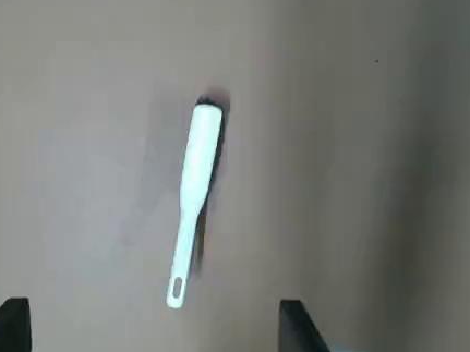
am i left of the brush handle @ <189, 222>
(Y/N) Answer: Y
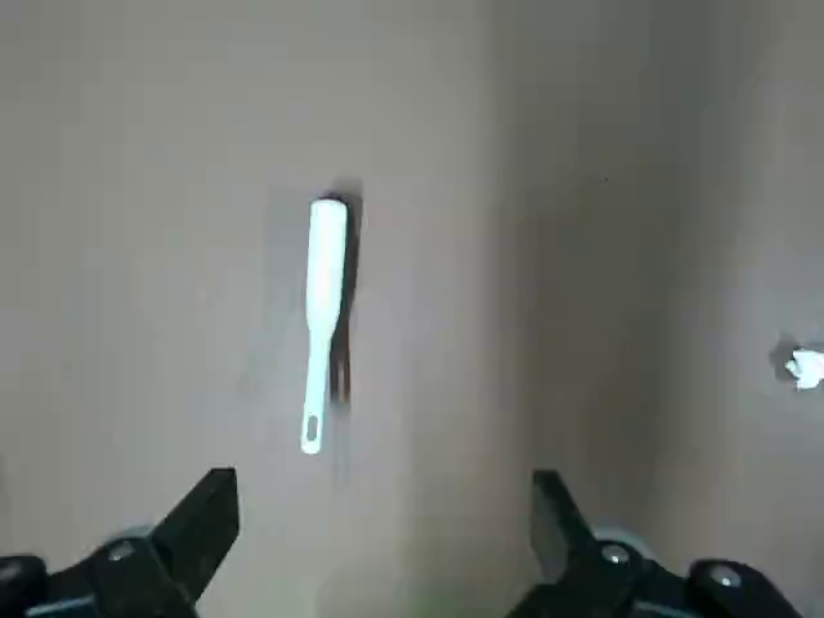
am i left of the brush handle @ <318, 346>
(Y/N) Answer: N
